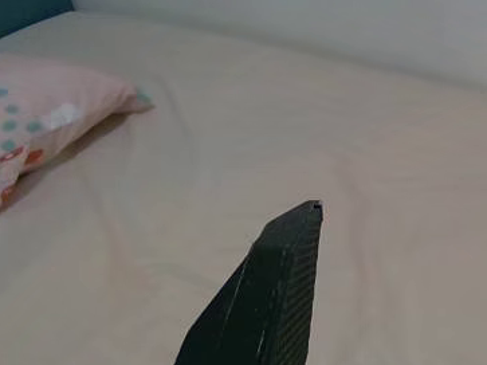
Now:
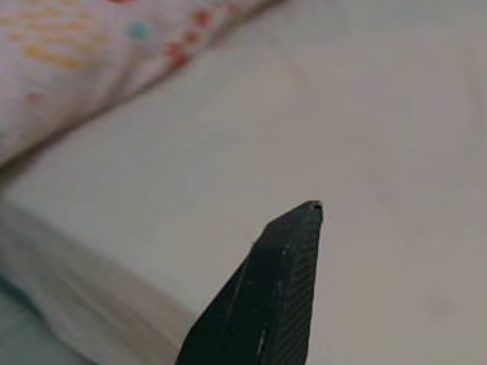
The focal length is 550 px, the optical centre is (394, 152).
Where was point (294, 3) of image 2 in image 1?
[131, 125]
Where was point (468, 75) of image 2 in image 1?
[352, 223]
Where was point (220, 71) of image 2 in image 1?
[10, 253]
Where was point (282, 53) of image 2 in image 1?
[103, 211]
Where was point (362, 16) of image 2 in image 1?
[219, 140]
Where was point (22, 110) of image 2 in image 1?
out of view
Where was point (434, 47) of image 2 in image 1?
[308, 181]
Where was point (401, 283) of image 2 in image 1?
out of view
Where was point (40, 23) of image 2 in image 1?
out of view
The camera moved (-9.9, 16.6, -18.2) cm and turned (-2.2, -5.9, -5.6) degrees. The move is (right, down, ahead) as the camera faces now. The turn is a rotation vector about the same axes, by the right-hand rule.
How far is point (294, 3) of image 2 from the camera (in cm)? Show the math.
In image 1: (131, 125)
Lens distortion: small
With the camera's turn undone = (131, 125) rotated by (2.2, 5.9, 5.6) degrees = (201, 83)
Disparity in x = 201 − 294 = -93 px
Pixels from centre = 201 − 394 = -193 px
Depth = (focal length × move right − pixels from centre × move ahead) / disparity = (550 × (-9.9) − (-193) × (-18.2)) / (-93) = (-5445 − 3512.6) / (-93) = -8957.6 / (-93) = 96.3 cm
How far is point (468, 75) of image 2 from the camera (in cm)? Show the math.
In image 1: (352, 223)
Lens distortion: small
With the camera's turn undone = (352, 223) rotated by (2.2, 5.9, 5.6) degrees = (403, 200)
Disparity in y = 200 − 75 = 125 px
Pixels from centre = 200 − 152 = 48 px
Depth = (focal length × move down − pixels from centre × move ahead) / disparity = (550 × 16.6 − 48 × (-18.2)) / 125 = (9130 − (-873.6)) / 125 = 10003.6 / 125 = 80.0 cm
